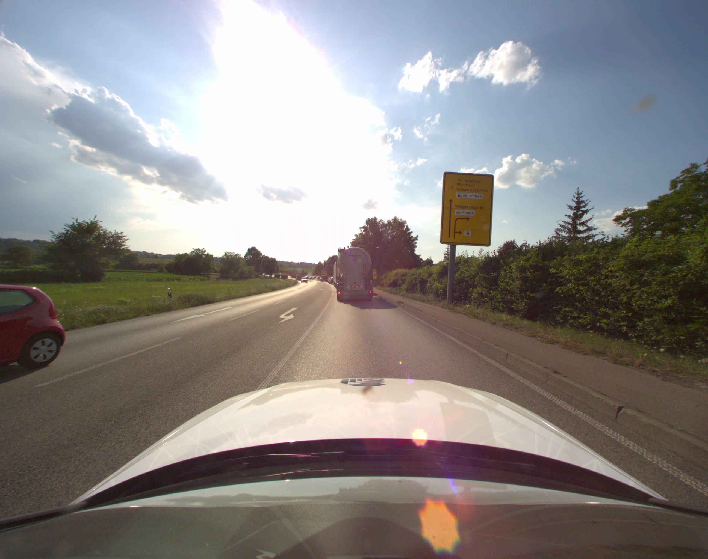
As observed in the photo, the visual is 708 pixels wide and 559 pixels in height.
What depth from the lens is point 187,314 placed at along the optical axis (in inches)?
451

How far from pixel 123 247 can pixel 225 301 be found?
118 feet

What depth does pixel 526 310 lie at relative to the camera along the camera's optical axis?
7958 millimetres

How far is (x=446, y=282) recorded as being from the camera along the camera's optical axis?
1477cm

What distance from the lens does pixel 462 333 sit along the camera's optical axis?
22.4 feet

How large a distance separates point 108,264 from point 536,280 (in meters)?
54.5

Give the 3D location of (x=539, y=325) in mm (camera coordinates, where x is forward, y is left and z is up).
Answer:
(6745, -4604, -1192)

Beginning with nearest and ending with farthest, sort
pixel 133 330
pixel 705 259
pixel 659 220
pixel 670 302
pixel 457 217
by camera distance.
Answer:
1. pixel 705 259
2. pixel 670 302
3. pixel 133 330
4. pixel 457 217
5. pixel 659 220

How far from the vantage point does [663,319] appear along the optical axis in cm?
499

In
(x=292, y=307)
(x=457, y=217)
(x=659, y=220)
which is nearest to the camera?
(x=457, y=217)

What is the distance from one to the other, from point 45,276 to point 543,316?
50.8 m

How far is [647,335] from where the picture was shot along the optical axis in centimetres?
477

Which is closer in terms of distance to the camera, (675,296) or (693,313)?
(693,313)

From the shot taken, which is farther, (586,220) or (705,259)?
(586,220)

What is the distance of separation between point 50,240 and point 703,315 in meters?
57.4

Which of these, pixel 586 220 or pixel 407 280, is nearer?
pixel 407 280

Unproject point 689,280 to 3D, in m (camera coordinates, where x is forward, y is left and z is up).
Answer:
(4.47, -5.57, -0.04)

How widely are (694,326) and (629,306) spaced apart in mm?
1018

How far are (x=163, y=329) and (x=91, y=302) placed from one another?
2679 mm

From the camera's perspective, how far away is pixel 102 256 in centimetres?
3929

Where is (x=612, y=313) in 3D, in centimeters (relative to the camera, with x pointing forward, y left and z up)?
(547, -523, -73)

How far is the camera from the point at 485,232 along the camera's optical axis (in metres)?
13.0

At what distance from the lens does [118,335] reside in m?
7.25
